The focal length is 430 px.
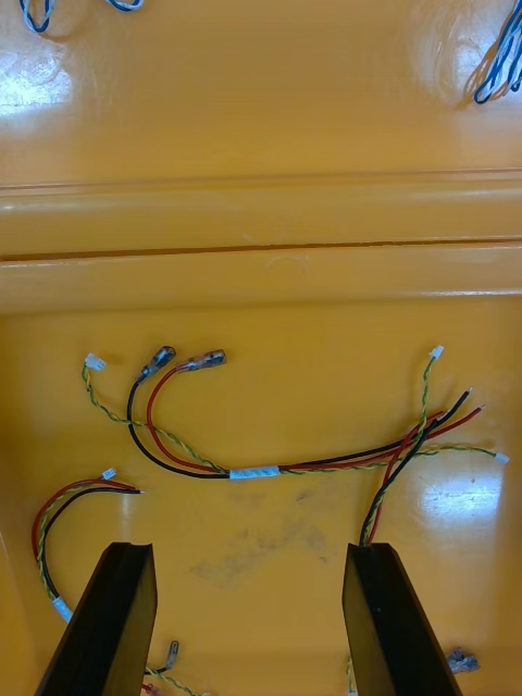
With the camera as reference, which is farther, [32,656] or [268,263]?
[32,656]

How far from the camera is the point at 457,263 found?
0.377 ft

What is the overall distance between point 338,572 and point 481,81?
237mm

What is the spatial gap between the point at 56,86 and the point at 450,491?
0.814 ft

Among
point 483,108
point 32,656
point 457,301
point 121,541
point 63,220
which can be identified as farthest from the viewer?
point 32,656

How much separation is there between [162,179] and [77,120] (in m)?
0.038

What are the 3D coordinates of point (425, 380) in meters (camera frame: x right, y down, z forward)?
(0.079, 0.015, 0.195)

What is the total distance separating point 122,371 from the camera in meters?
0.193

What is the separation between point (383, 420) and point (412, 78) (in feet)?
0.461

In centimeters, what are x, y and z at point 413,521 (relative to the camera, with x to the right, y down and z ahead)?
(8.4, 9.0, 22.1)

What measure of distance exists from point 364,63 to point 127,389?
16.2 centimetres

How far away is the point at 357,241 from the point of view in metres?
0.114

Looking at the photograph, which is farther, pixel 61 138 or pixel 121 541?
pixel 121 541

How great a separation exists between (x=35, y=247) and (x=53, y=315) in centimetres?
7.8

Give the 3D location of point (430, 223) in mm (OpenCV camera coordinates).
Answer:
(47, -33, 112)

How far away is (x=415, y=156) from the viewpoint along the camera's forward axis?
0.164 metres

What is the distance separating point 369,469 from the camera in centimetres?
21.0

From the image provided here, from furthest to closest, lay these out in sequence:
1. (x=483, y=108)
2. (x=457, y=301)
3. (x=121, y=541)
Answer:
(x=121, y=541) → (x=457, y=301) → (x=483, y=108)

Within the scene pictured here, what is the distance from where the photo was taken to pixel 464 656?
0.252m

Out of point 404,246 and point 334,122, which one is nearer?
point 404,246

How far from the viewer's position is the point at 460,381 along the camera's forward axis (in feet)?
0.640

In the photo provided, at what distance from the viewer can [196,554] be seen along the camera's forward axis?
228mm

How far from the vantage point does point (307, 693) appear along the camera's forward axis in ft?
0.865
